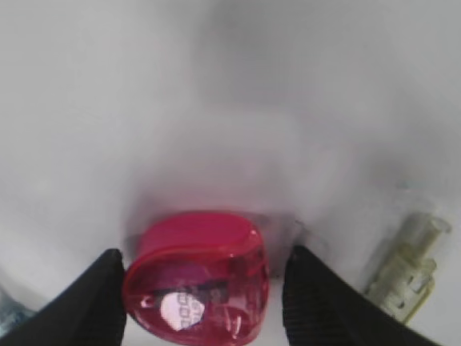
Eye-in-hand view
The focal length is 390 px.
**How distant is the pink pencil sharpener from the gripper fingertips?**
0.5 inches

